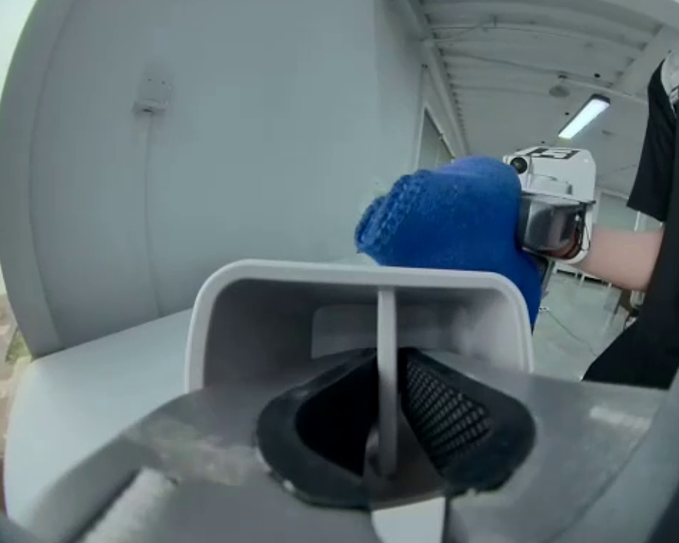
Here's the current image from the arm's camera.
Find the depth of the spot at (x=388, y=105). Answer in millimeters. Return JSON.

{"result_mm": 1123}

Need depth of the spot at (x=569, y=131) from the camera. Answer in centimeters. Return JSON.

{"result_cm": 117.6}

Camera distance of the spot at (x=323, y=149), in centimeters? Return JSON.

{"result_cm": 86.6}

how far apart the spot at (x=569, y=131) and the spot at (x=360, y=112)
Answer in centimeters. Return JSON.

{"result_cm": 237.7}

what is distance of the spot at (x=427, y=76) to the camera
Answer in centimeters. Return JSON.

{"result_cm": 138.9}

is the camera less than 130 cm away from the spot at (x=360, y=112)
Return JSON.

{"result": true}

